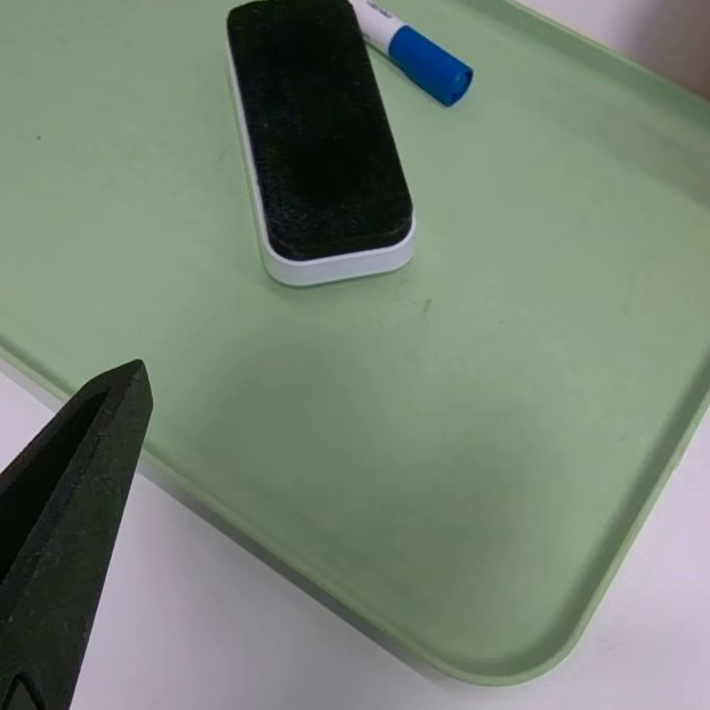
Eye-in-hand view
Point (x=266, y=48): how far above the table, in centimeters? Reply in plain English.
It's 3.6 cm up.
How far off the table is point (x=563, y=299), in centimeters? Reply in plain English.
It's 0.0 cm up.
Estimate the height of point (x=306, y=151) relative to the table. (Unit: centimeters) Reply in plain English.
Its height is 3.6 cm.
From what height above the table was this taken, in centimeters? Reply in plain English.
The camera is at 25.8 cm.
